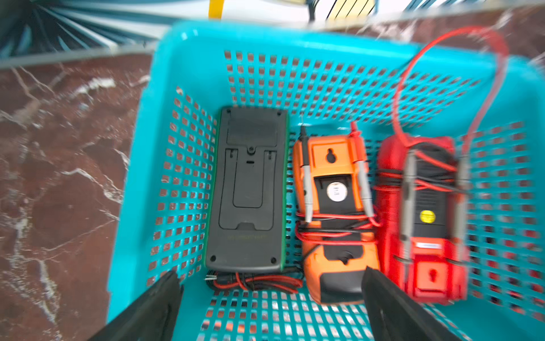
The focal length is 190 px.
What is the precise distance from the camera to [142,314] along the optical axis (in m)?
0.07

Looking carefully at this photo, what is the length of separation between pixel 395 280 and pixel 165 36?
0.986 ft

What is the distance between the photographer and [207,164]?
22.3 centimetres

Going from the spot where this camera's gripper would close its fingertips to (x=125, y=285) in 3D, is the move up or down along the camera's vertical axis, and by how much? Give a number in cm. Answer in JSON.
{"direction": "down", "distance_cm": 2.3}

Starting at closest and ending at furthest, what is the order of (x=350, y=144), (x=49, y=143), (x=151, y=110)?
(x=151, y=110), (x=350, y=144), (x=49, y=143)

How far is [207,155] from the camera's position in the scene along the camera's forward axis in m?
0.22

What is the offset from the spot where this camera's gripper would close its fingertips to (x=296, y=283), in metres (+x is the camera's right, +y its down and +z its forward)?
(0.026, 0.064, 0.110)

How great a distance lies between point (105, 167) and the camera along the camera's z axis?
0.24 meters

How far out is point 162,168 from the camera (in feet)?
0.50

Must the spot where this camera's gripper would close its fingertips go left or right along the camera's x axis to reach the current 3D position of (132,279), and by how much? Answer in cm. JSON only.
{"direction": "left", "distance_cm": 9.5}

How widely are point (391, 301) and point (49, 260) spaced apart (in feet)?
1.13

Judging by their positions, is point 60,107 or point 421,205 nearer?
point 421,205

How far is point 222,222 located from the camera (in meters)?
0.19

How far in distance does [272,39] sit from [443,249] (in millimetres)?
259

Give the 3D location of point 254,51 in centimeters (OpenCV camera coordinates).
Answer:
(-1.5, -10.0, 17.3)

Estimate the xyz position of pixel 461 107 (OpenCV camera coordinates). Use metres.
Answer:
(0.211, -0.064, 0.212)

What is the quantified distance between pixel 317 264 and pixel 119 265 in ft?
0.55

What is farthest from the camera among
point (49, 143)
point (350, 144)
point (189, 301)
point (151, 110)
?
point (49, 143)

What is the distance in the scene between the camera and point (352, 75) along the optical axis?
0.19 metres

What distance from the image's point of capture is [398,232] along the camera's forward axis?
19.7 centimetres

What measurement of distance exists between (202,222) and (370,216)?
0.18m

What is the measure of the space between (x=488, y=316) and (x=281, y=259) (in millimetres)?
211

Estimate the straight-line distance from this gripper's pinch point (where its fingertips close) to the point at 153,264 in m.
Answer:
0.11

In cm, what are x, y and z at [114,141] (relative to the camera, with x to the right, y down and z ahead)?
(-20.4, -3.3, 24.7)

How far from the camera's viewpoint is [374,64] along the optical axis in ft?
0.58

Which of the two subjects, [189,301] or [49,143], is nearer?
[189,301]
